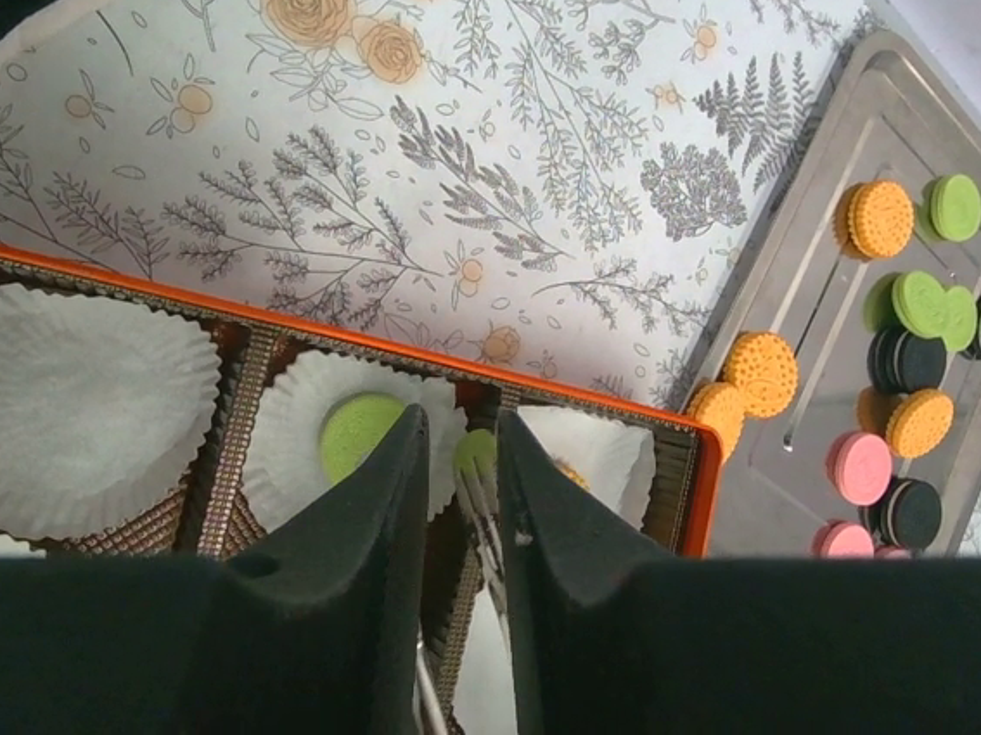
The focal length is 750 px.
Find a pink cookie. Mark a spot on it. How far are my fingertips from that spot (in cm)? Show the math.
Where the fingertips would meet: pixel (465, 422), depth ≈ 14.9 cm
Pink cookie: pixel (857, 466), depth ≈ 45.6 cm
Ahead = object depth - fingertip depth = 45.6 - 14.9 = 30.7 cm
Right of the fingertips ≈ 23.7 cm
Down from the fingertips ≈ 6.6 cm
Total distance = √(ahead² + right² + down²) = √(30.7² + 23.7² + 6.6²) = 39.3 cm
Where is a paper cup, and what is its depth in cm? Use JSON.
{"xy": [76, 376], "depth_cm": 27.7}
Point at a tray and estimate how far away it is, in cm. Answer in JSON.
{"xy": [897, 134], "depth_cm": 47.7}
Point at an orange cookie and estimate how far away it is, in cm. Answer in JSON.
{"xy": [760, 370], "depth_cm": 41.6}
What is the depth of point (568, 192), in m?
0.37
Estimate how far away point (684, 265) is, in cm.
40.5
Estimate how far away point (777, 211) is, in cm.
43.3
